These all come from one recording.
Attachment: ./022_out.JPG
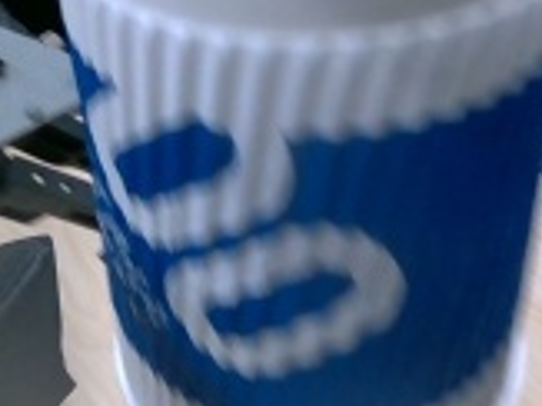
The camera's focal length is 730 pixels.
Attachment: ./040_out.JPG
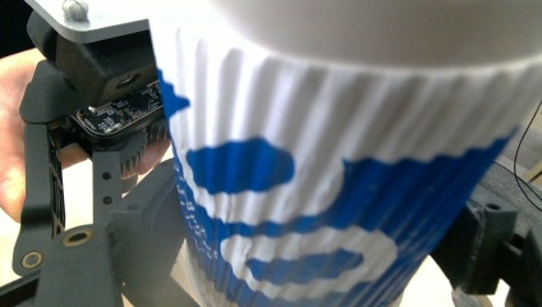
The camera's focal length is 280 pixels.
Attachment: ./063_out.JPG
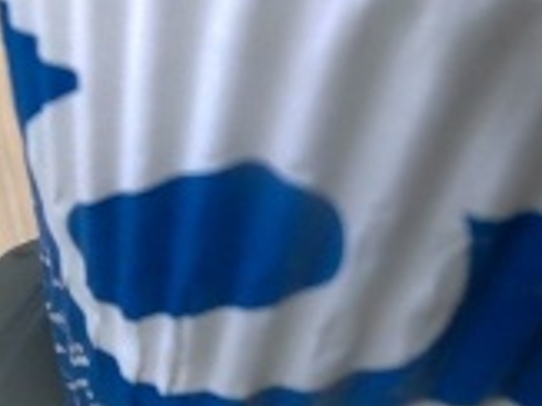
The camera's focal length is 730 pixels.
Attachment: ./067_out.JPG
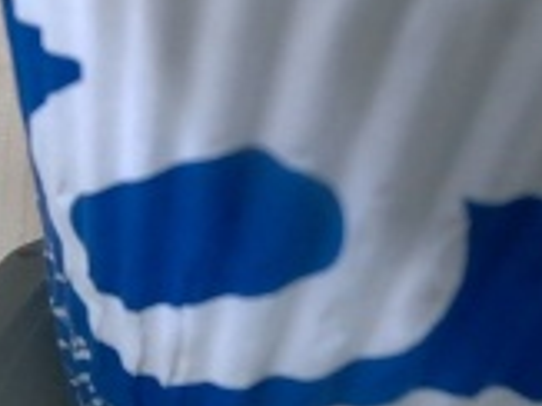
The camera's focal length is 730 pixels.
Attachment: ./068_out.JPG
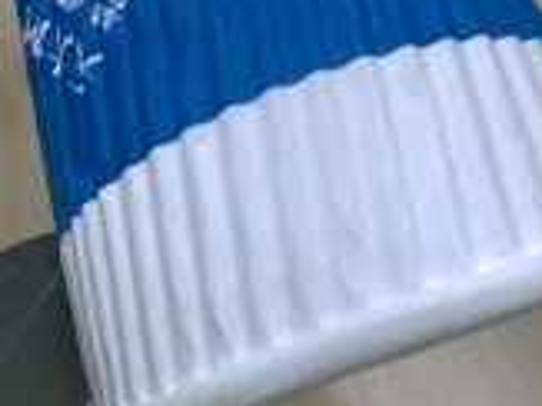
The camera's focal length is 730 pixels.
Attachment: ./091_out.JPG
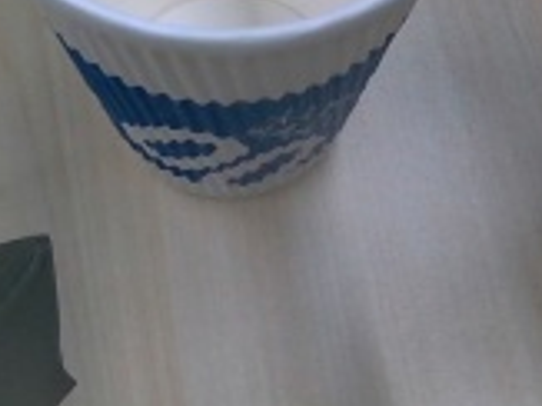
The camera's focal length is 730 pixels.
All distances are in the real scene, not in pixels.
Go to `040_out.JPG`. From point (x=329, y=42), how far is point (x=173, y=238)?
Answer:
2.4 inches
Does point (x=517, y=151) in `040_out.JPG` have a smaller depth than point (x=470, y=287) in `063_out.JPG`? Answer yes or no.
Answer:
No
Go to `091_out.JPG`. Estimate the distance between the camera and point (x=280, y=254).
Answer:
6.9 inches
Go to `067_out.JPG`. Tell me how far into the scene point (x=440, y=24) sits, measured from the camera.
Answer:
1.5 inches
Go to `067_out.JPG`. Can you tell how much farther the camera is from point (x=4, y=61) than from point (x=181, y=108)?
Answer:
5.3 inches
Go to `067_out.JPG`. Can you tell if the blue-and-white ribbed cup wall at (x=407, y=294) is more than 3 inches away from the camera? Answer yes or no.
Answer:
No
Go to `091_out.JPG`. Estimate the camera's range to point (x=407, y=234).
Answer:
7.0 inches
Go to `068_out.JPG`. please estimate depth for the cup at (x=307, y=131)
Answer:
2.3 inches
